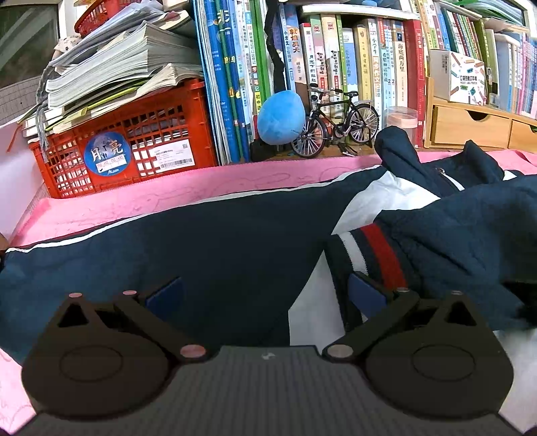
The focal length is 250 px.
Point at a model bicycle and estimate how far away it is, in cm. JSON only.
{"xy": [339, 124], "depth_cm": 36.5}
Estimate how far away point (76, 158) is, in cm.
33.5
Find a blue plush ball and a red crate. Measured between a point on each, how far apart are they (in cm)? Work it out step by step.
Blue plush ball: at (282, 117), depth ≈ 31.2 cm
Red crate: at (124, 144), depth ≈ 33.4 cm
Offset across the image ≈ 24.3 cm
Depth offset = 33.4 − 31.2 = 2.2 cm
Total distance = √(offset across the image² + depth offset²) = √(24.3² + 2.2²) = 24.4 cm
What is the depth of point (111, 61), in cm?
21.4
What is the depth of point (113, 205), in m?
0.31
